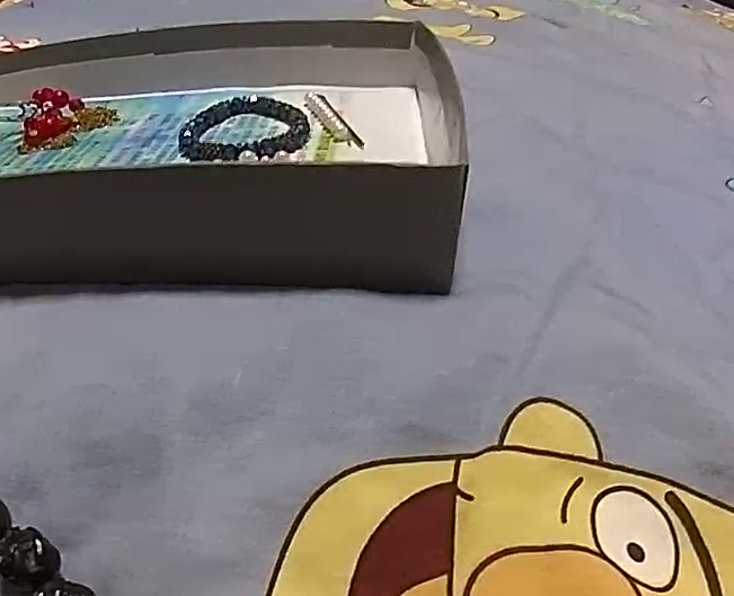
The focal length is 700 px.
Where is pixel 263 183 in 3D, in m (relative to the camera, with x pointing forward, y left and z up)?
(0.164, 0.024, 0.028)

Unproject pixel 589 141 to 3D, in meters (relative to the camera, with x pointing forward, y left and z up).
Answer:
(0.304, -0.105, 0.074)

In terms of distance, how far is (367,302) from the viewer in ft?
0.56

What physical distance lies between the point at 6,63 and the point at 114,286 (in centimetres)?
23.3

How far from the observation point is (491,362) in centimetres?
15.7

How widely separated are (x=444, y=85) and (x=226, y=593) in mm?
189

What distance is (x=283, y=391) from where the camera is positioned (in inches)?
5.88

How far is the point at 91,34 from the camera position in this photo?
0.49 metres

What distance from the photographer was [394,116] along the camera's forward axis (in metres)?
0.30

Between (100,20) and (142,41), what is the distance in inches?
10.43

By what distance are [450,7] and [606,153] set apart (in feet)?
1.14

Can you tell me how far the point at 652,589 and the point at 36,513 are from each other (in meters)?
0.13

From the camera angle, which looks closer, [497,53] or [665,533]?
[665,533]

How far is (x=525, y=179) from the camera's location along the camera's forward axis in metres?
0.25

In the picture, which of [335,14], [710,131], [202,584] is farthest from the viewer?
[335,14]

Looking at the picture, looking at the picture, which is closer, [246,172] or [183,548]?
[183,548]

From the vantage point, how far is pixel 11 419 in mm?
142

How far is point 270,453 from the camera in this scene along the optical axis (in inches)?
5.50

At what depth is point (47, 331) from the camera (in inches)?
6.39

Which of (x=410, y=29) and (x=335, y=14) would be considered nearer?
(x=410, y=29)

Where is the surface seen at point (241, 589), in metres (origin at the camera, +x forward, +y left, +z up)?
(0.124, 0.023, -0.056)

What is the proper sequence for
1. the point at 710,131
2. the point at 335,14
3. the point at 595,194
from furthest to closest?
the point at 335,14, the point at 710,131, the point at 595,194
